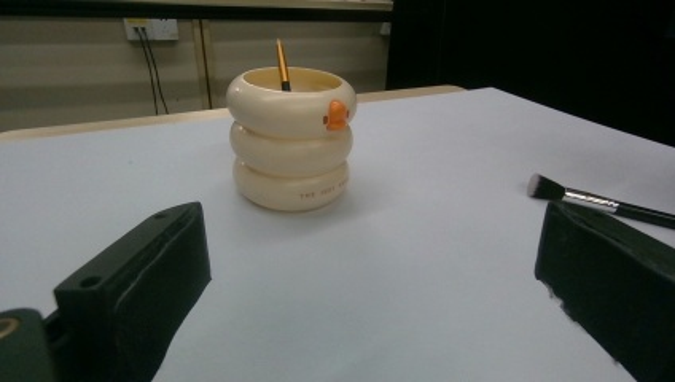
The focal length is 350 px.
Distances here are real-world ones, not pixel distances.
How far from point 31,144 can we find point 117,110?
1.11m

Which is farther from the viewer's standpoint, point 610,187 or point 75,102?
point 75,102

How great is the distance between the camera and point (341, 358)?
182 mm

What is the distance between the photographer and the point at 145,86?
1.31 metres

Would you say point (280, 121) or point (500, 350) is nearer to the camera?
point (500, 350)

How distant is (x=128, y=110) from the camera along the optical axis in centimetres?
131.8

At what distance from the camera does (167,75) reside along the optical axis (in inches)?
52.90

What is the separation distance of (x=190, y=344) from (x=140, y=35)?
1.36 m

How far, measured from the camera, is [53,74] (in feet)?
3.81

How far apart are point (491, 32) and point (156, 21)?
1213 millimetres

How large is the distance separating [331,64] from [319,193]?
1.63 metres

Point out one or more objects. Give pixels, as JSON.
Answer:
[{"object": "thin black handle", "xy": [594, 201]}]

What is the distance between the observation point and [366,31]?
1788 mm

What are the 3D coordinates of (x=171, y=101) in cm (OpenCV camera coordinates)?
(-67.7, -36.6, 139.6)

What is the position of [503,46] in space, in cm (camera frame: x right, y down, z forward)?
(58.9, -51.2, 121.7)

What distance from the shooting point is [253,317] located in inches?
7.86

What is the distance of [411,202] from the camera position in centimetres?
31.5

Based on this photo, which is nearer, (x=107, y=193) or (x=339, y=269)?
(x=339, y=269)
